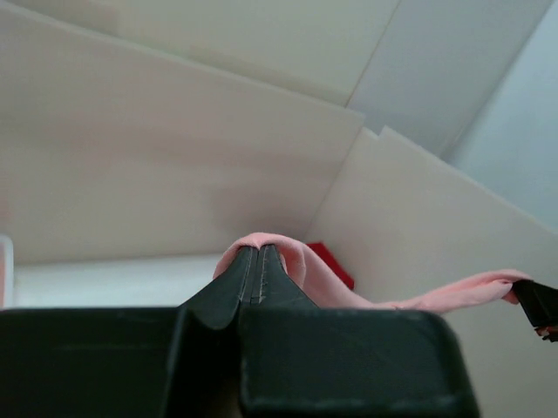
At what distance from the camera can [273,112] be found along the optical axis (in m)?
0.90

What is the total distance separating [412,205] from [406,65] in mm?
450

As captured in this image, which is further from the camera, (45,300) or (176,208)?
(176,208)

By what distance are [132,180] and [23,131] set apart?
23.5cm

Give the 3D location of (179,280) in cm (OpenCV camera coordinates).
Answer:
(-25.6, 18.8, 93.8)

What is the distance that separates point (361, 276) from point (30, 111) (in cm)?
96.8

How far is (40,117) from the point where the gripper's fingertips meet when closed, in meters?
0.69

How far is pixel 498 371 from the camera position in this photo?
2.620 ft

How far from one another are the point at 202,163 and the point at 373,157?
54.9 centimetres

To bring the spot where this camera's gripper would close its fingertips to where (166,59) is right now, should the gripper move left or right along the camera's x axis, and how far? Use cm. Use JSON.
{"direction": "left", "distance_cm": 21.2}

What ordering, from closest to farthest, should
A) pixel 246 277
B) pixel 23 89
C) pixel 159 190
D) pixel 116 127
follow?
pixel 246 277 < pixel 23 89 < pixel 116 127 < pixel 159 190

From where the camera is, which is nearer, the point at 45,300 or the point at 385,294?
the point at 45,300

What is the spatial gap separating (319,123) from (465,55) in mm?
611

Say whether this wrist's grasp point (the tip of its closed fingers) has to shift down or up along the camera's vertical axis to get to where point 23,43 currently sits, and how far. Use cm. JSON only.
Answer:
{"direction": "up", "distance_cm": 30.1}

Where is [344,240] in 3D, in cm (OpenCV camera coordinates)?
(24.8, 9.7, 117.1)

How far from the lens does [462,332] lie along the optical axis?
0.86 meters

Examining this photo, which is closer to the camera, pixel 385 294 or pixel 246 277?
pixel 246 277

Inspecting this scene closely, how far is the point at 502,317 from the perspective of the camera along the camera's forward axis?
795 mm

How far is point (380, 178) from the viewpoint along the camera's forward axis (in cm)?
107.1

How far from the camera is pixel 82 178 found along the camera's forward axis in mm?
751

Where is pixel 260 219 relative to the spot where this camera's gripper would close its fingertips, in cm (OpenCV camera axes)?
(-3.4, 0.5, 96.7)

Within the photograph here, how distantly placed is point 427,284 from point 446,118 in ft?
2.40

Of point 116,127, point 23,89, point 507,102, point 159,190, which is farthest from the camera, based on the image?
point 507,102

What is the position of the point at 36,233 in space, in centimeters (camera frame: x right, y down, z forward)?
(-53.4, 4.9, 76.6)

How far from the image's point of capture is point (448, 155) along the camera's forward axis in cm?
141.7

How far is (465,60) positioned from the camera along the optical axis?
117.8cm

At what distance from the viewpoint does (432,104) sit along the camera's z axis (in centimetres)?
123.3
